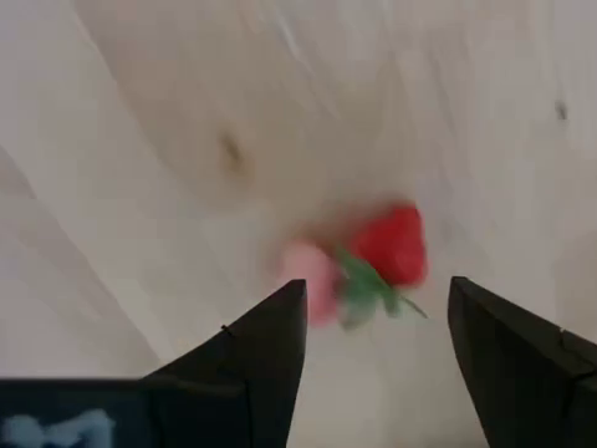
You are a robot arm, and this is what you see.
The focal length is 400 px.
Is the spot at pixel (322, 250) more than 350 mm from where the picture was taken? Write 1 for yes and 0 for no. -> 0
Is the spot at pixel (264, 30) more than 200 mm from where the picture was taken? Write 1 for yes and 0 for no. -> 0
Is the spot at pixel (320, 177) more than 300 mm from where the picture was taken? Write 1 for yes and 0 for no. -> 0
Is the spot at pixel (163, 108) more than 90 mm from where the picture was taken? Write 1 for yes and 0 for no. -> 1
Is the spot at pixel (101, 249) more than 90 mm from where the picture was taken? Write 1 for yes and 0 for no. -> 1
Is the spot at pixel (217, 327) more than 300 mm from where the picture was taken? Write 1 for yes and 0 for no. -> 0
